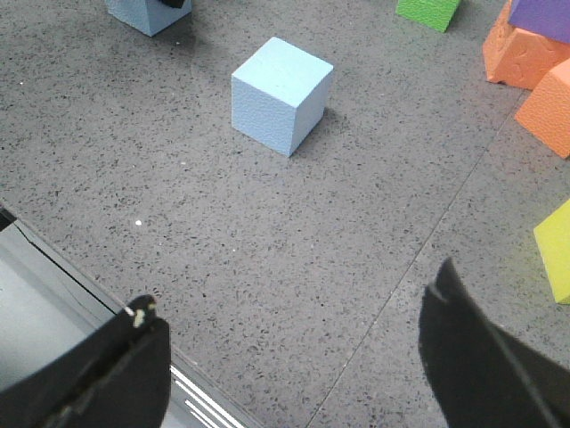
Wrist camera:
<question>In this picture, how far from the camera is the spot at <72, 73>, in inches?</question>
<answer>~15.8 inches</answer>
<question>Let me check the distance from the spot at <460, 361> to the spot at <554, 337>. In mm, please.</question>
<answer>~270 millimeters</answer>
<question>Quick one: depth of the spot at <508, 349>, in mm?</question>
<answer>~81 millimeters</answer>
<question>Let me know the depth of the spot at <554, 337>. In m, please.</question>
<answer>~0.307 meters</answer>
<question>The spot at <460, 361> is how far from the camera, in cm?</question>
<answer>~9.2 centimeters</answer>
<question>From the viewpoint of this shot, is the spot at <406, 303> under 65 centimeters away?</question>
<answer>Yes</answer>
